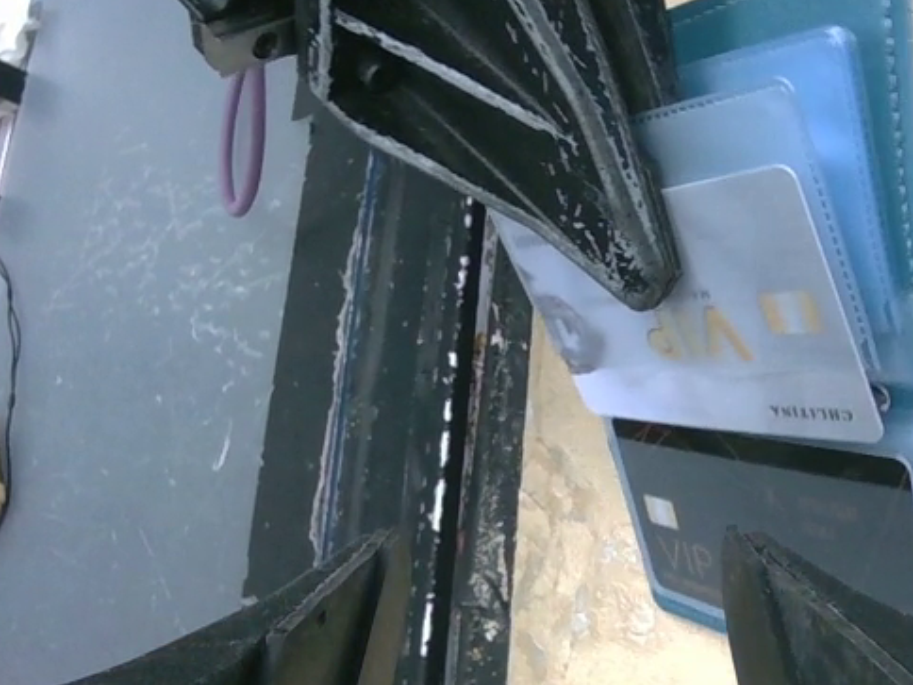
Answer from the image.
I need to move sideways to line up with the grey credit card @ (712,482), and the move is 3.6 cm to the right.
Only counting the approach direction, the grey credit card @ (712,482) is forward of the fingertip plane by 4.5 cm.
